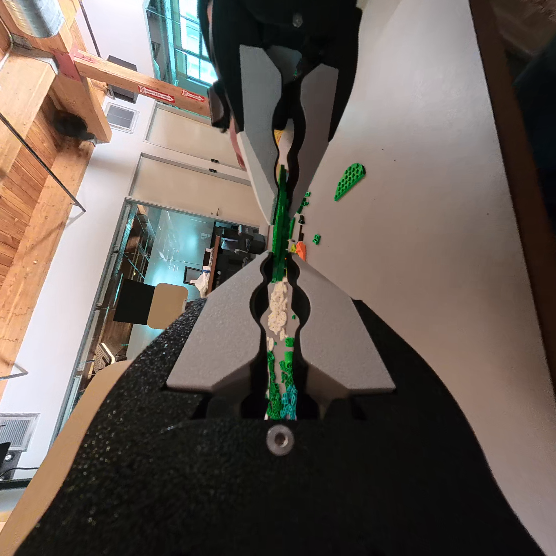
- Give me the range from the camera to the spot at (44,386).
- About 305.5 cm.
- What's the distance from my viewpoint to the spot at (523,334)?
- About 12.0 cm.
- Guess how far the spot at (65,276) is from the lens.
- About 341.9 cm.
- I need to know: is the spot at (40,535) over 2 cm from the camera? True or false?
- True.
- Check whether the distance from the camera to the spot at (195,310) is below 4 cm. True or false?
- False.
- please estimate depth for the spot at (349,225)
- About 29.6 cm.
